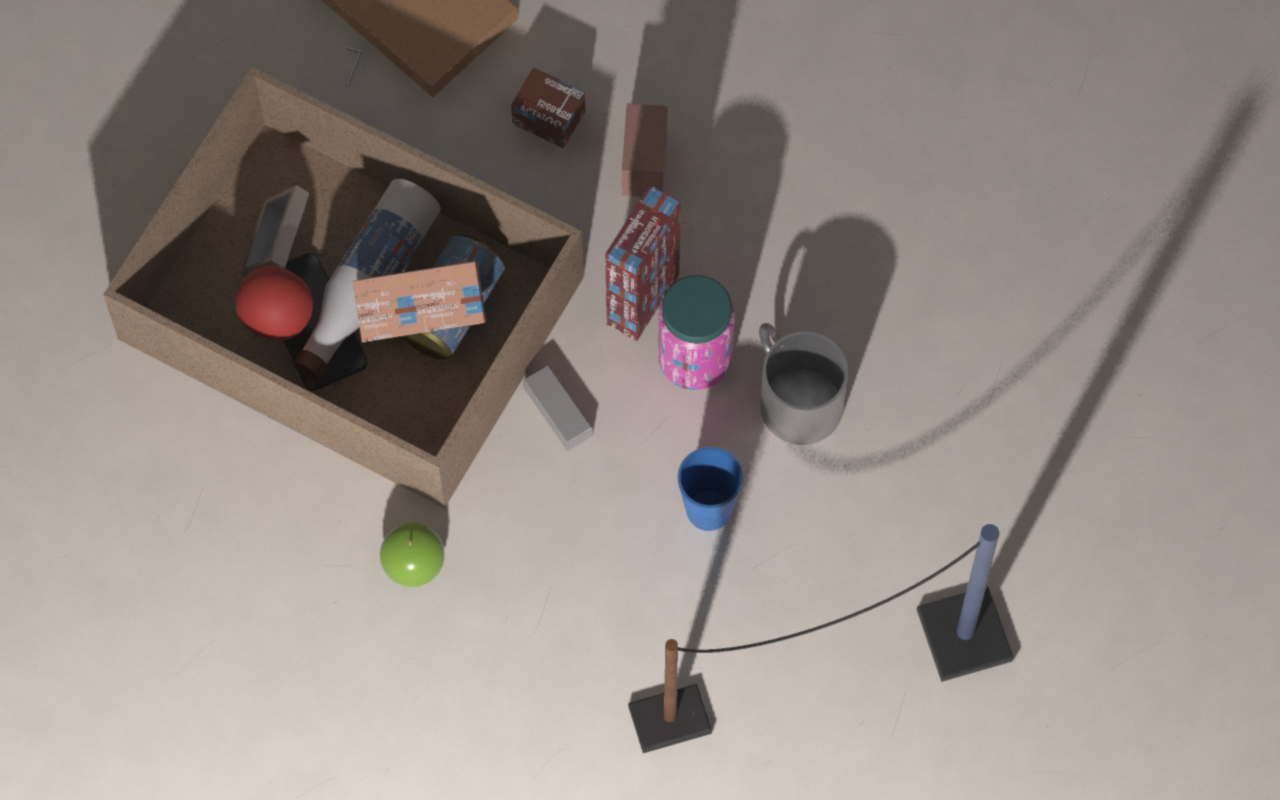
(1) Distance of the box near (644, 148) relative to the tray near (275, 230)? No need to be exact. Answer in a sentence.
Solution: The distance separating the tray near (275, 230) and the box near (644, 148) is roughly 0.4 m.
(2) The box near (644, 148) is how far from the camera? No need to be exact. Answer in a sentence.
Solution: The image puts the box near (644, 148) at a depth of 4.1 m.
(3) How far is the cup near (709, 486) from me, looking through this camera? No need to be exact. Answer in a sentence.
Solution: From where the picture was taken, the cup near (709, 486) is about 4.0 m away.
(4) Estimate the distance from the camera to pixel (1210, 735). No need to be exact. Tell me briefly.
Solution: The distance from the camera to pixel (1210, 735) is 3.9 m.
(5) Estimate the distance from the camera to the tray near (275, 230). No need to be exact. Answer in a sentence.
Solution: The camera sees the tray near (275, 230) at a depth of 4.1 m.
(6) If you measured straight from pixel (491, 370) to the cup near (709, 486) with a ruler, what would you get? No need to be exact. Answer in a sentence.
Solution: A straight line from pixel (491, 370) to the cup near (709, 486) would be 0.3 m long.
(7) Can you tell if pixel (228, 174) is more than 3 m away from the camera? (Y/N)
Solution: Y
